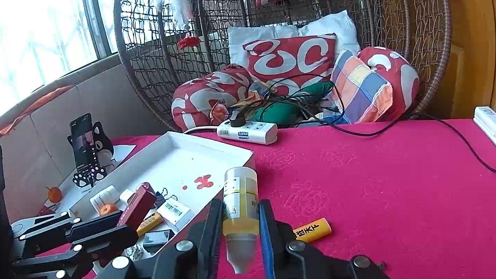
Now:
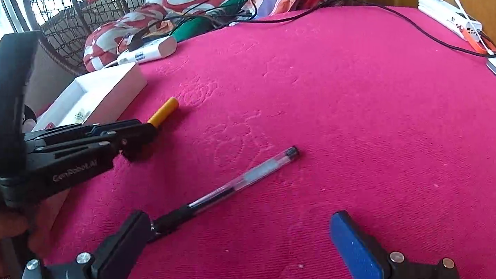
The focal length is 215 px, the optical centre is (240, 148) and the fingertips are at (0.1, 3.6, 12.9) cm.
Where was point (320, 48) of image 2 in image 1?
[402, 174]
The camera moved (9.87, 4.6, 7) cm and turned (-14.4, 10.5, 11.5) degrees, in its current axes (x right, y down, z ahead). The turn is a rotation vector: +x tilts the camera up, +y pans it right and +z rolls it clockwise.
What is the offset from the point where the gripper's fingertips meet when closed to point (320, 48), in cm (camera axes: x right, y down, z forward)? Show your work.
Same point in image 1: (402, 174)
Lens distortion: too large to triangulate
Depth by eye ≈ 22.9 cm
Right of the camera ≈ 9.8 cm
Down from the camera ≈ -12.3 cm
From the fingertips = (right, down, depth) - fingertips = (9.8, -12.3, 22.9) - (0.1, 3.6, 12.9) = (9.7, -15.9, 10.0) cm
Would the fingertips close on that exact spot? no
